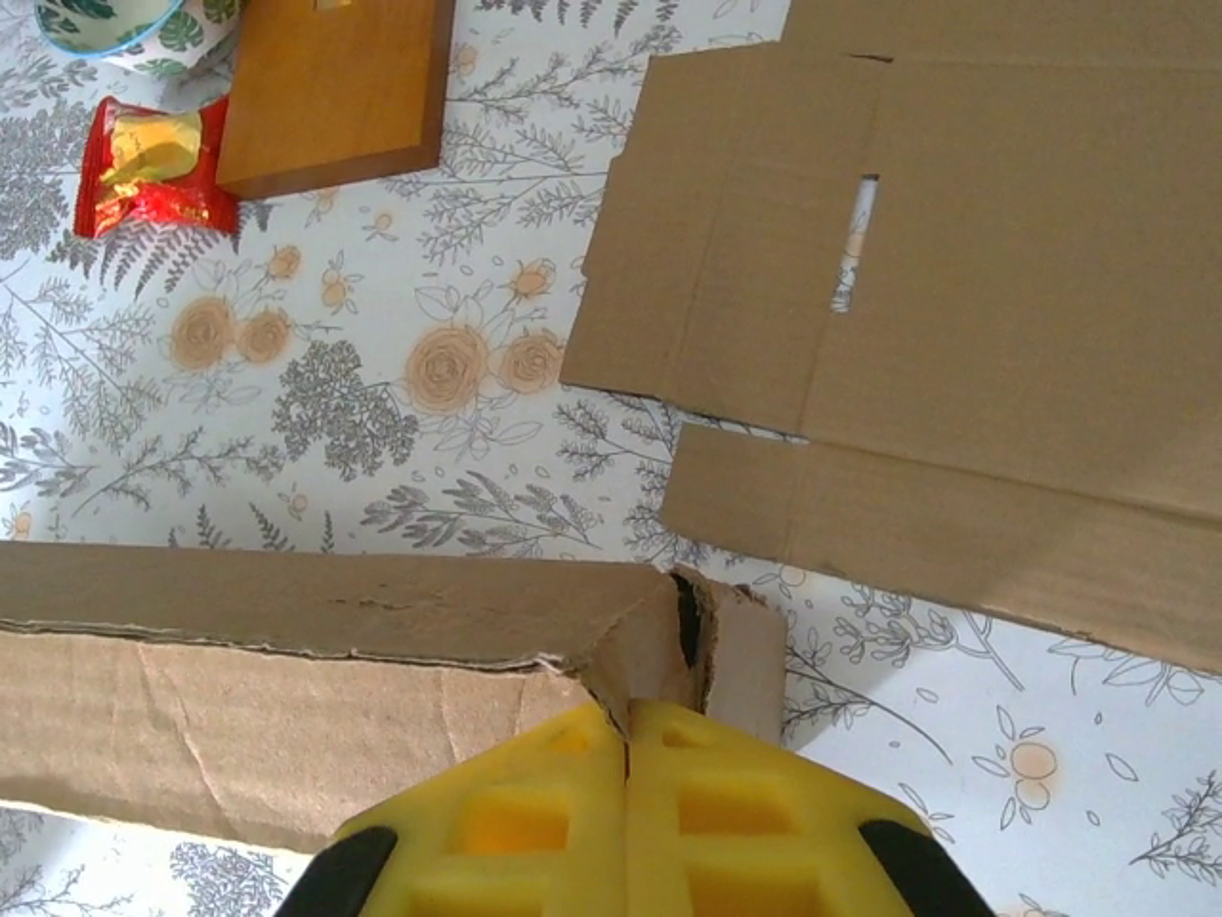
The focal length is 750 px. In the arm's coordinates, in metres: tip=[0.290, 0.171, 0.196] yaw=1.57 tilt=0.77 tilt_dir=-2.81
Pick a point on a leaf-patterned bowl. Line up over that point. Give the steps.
Leaf-patterned bowl: at (149, 37)
Where the gripper would land: (778, 695)
Error right in the picture ≈ -0.275 m
Error up in the picture ≈ 0.315 m
Picture right, in the arm's axes = (cos(yaw), sin(yaw)) = (cos(1.57), sin(1.57)) = (0.001, 1.000)
Picture up, in the arm's axes = (-sin(yaw), cos(yaw)) = (-1.000, 0.001)
Move = error right × picture right + error up × picture up = -0.275 × (0.001, 1.000) + 0.315 × (-1.000, 0.001) = (-0.315, -0.275) m
Target = tip + move = (0.290, 0.171) + (-0.315, -0.275) = (-0.025, -0.104) m
Length of the move = √((-0.315)² + (-0.275)²) = 0.418 m
Already lined up (within 0.02 m)? 0.418 ≥ 0.02, so no
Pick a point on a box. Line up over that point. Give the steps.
Box: at (1007, 409)
Where the gripper would land: (778, 695)
Error right in the picture ≈ 0.086 m
Error up in the picture ≈ 0.094 m
Picture right, in the arm's axes = (cos(yaw), sin(yaw)) = (cos(1.57), sin(1.57)) = (0.001, 1.000)
Picture up, in the arm's axes = (-sin(yaw), cos(yaw)) = (-1.000, 0.001)
Move = error right × picture right + error up × picture up = 0.086 × (0.001, 1.000) + 0.094 × (-1.000, 0.001) = (-0.094, 0.086) m
Target = tip + move = (0.290, 0.171) + (-0.094, 0.086) = (0.196, 0.257) m
Length of the move = √((-0.094)² + 0.086²) = 0.127 m
Already lined up (within 0.02 m)? 0.127 ≥ 0.02, so no
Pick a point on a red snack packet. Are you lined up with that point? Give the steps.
Red snack packet: at (149, 161)
Where the gripper would land: (778, 695)
Error right in the picture ≈ -0.301 m
Error up in the picture ≈ 0.272 m
Picture right, in the arm's axes = (cos(yaw), sin(yaw)) = (cos(1.57), sin(1.57)) = (0.001, 1.000)
Picture up, in the arm's axes = (-sin(yaw), cos(yaw)) = (-1.000, 0.001)
Move = error right × picture right + error up × picture up = -0.301 × (0.001, 1.000) + 0.272 × (-1.000, 0.001) = (-0.272, -0.301) m
Target = tip + move = (0.290, 0.171) + (-0.272, -0.301) = (0.018, -0.130) m
Length of the move = √((-0.272)² + (-0.301)²) = 0.406 m
Lined up (within 0.02 m)? 0.406 ≥ 0.02, so no
